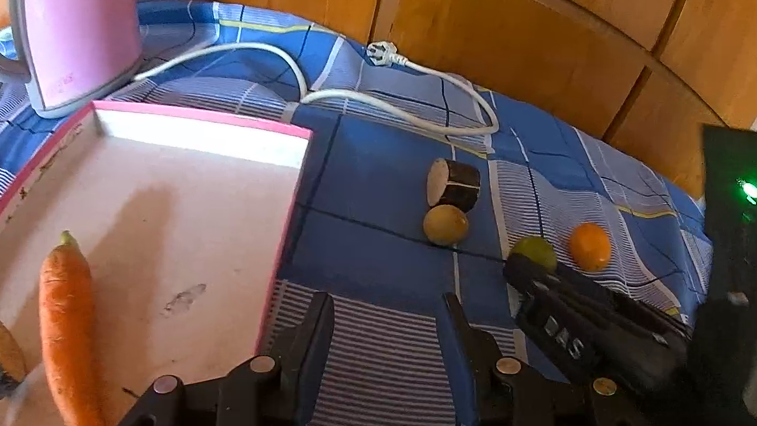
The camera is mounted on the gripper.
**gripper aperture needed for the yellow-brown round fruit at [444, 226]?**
Around 3cm, I'd say.

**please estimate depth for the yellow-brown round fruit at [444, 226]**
Approximately 19cm.

